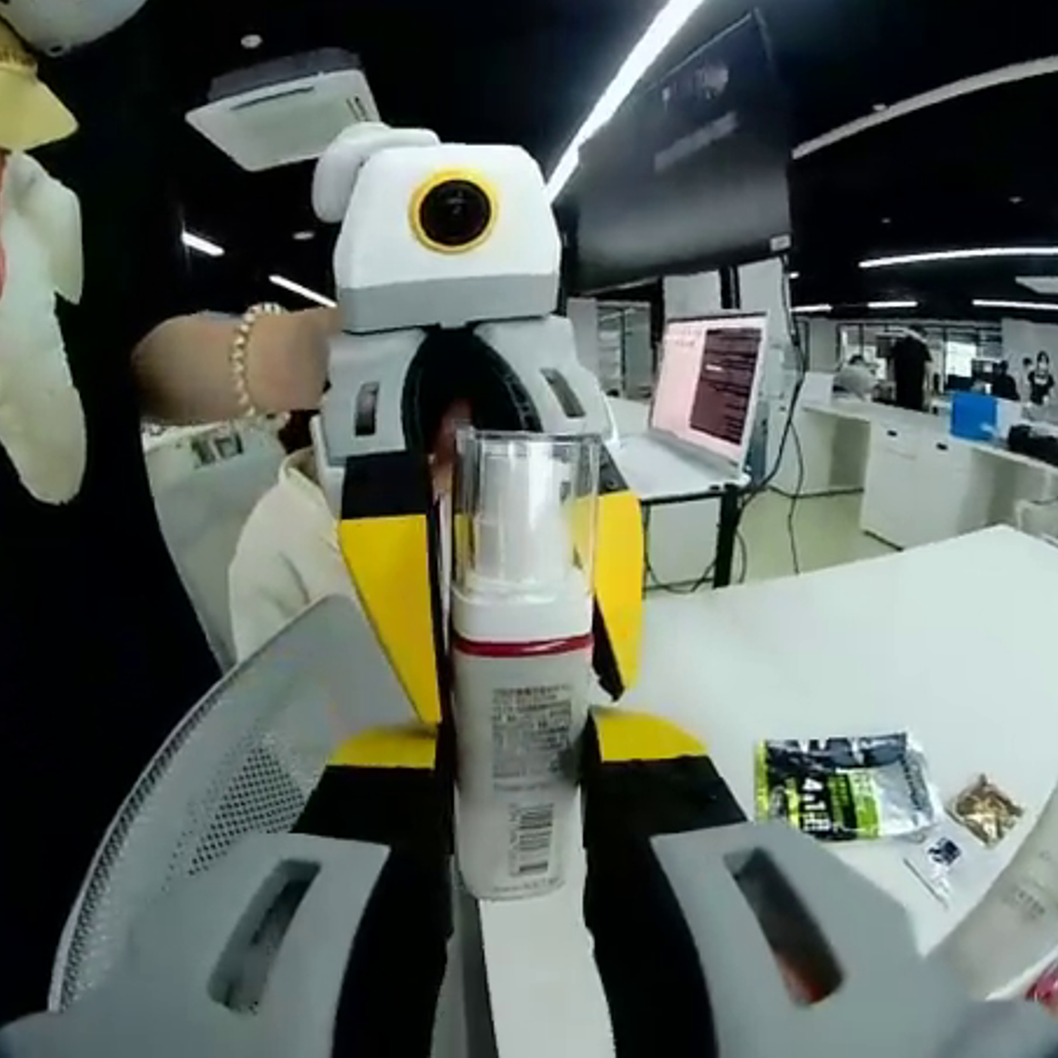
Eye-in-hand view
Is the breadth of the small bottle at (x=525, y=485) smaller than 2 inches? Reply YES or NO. YES
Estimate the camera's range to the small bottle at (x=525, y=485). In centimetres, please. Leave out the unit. 8.9
